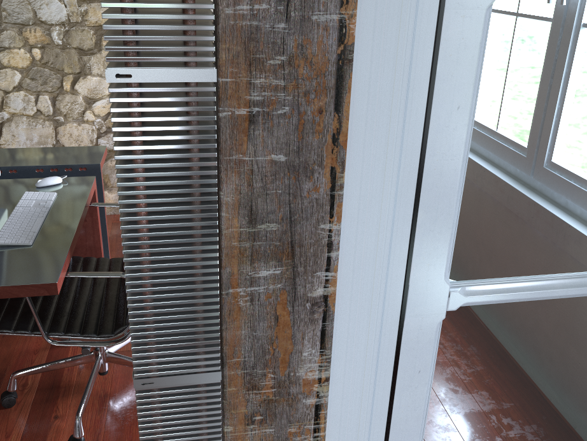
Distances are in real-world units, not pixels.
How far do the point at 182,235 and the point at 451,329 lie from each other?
428 millimetres

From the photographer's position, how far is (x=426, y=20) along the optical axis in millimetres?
629

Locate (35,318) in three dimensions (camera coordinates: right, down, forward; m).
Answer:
(-0.82, 0.31, 1.79)

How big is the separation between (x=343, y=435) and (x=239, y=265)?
349mm

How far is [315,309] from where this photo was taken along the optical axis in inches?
29.8

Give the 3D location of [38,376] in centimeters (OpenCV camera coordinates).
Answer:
(-105, 64, 232)

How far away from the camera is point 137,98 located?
1.92 feet

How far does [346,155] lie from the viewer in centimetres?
68

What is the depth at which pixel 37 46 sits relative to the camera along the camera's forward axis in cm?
324

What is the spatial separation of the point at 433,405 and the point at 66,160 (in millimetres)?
2145

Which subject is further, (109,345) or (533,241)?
(109,345)

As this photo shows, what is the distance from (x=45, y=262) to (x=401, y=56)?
1416mm

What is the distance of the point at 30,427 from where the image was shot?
2.08 meters

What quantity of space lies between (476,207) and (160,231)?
0.42 meters

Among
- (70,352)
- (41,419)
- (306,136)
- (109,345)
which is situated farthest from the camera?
(70,352)

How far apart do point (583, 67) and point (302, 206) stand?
0.39m

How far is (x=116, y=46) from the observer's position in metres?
0.56

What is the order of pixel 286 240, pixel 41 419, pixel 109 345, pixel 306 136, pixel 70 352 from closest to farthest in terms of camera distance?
pixel 306 136 < pixel 286 240 < pixel 109 345 < pixel 41 419 < pixel 70 352

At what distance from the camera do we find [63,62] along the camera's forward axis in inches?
130

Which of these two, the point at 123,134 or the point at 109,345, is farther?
the point at 109,345

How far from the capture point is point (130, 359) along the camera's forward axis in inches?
86.7

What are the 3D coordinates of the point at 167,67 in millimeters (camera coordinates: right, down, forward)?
(-132, -159, 577)

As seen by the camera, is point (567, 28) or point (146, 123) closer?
point (146, 123)
